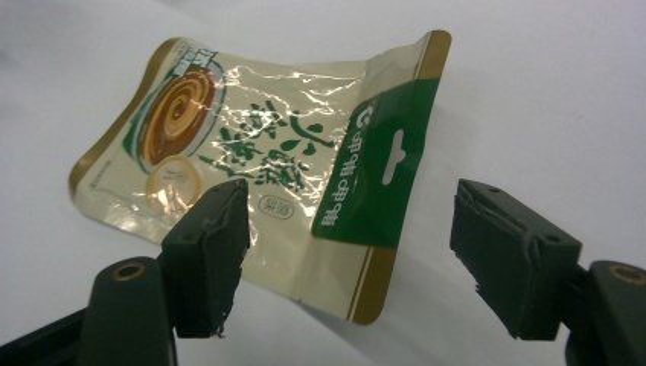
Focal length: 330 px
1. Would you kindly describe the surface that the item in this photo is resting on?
It is resting on a plain, whitish surface.
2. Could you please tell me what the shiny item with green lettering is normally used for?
It is normally used to package and store a food or drink product.
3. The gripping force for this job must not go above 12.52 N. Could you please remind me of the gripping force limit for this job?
The gripping force limit for this job is 12.52 N.
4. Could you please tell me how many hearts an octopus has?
Three hearts
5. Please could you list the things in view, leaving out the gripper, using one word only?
Pouch
6. Which one is deeper in the image, the point at (x=63, y=121) or the point at (x=529, y=150)?
The point at (x=63, y=121).
